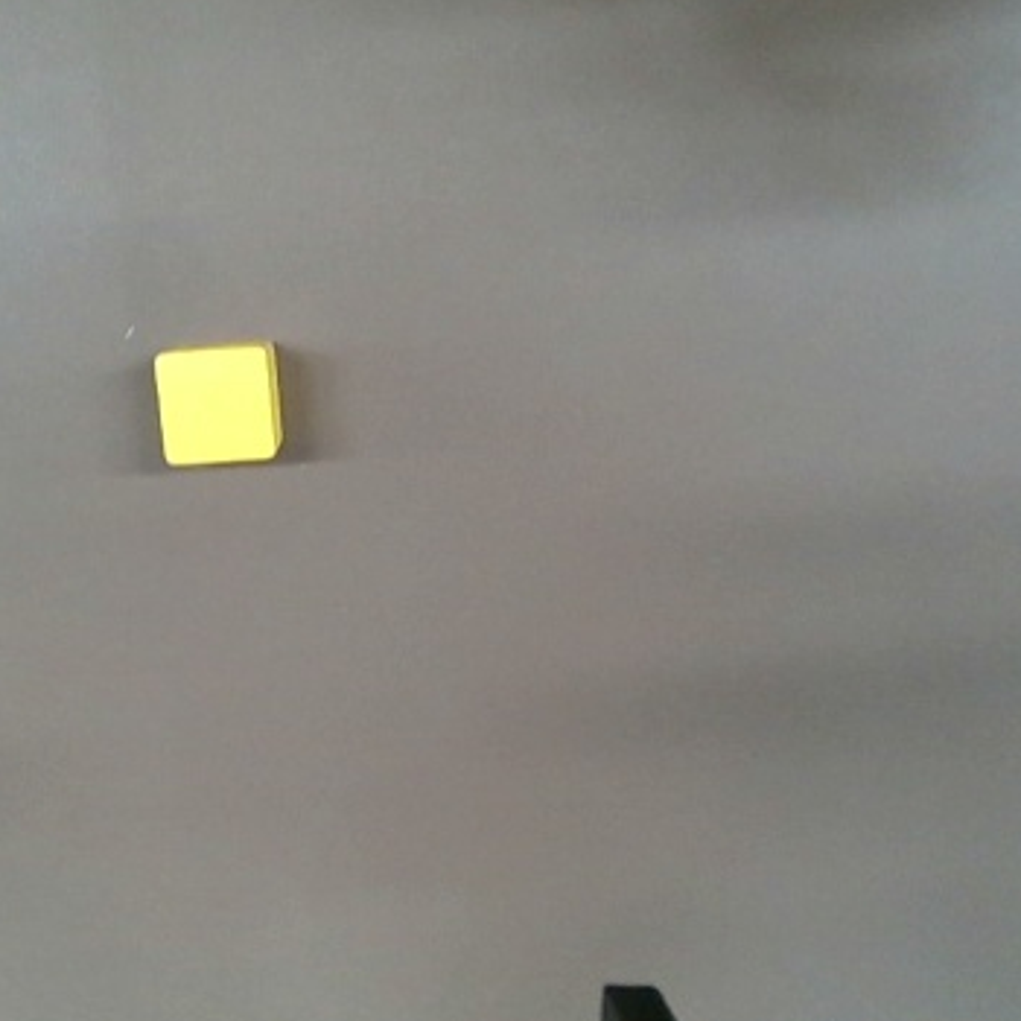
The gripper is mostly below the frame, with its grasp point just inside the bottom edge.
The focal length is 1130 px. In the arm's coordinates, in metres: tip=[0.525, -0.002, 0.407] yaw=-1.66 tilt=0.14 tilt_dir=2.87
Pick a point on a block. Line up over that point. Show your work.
Block: pixel (220, 404)
Going straight down, the gripper lands at: (344, 518)
Gap right in the image ≈ -0.054 m
Gap up in the image ≈ 0.060 m
Image right, in the arm's axes = (cos(yaw), sin(yaw)) = (cos(-1.66), sin(-1.66)) = (-0.089, -0.996)
Image up, in the arm's axes = (-sin(yaw), cos(yaw)) = (0.996, -0.089)
Move = gap right × image right + gap up × image up = -0.054 × (-0.089, -0.996) + 0.060 × (0.996, -0.089) = (0.065, 0.048) m
Target = tip + move = (0.525, -0.002) + (0.065, 0.048) = (0.590, 0.046) m
Length of the move = √(0.065² + 0.048²) = 0.081 m
Already lined up (within 0.02 m)? 0.081 ≥ 0.02, so no
